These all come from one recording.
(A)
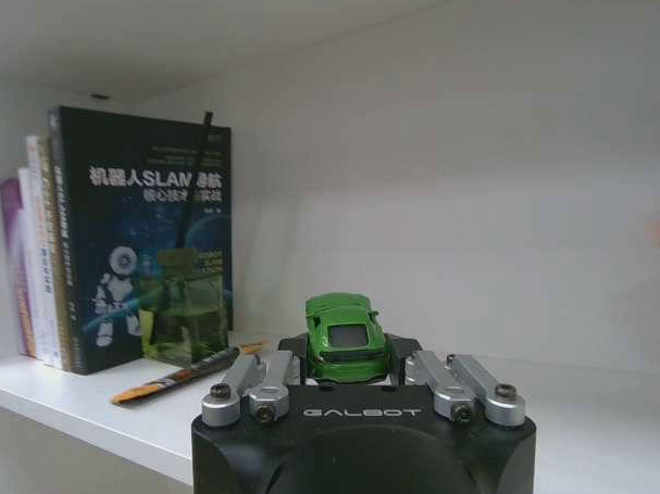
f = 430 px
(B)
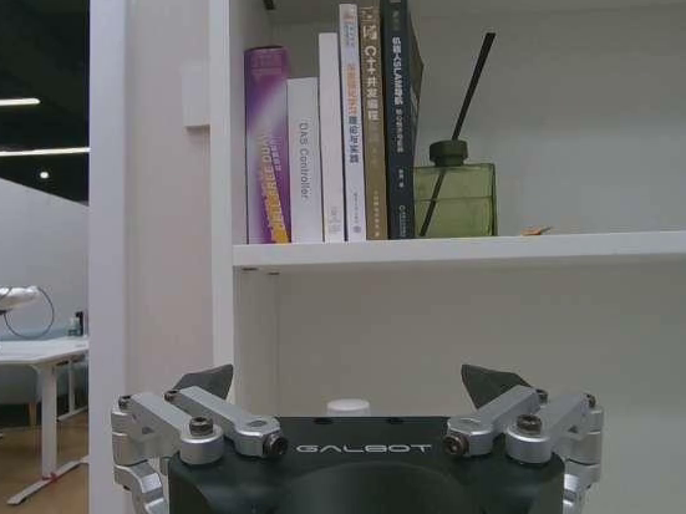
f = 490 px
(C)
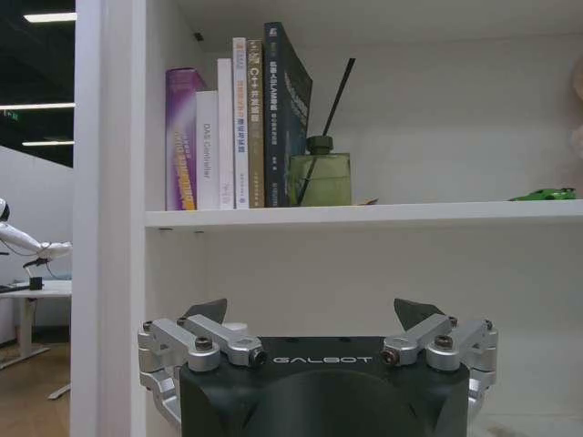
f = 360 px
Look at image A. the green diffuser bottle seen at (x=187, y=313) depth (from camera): 40.1 cm
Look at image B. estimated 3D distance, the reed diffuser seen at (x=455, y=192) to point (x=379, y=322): 20.8 cm
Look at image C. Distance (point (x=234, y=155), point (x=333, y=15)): 30.1 cm
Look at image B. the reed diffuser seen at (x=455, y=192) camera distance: 52.6 cm
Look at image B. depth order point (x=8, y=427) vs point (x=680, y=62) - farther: Point (x=8, y=427)
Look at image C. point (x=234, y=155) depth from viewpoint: 47.5 cm
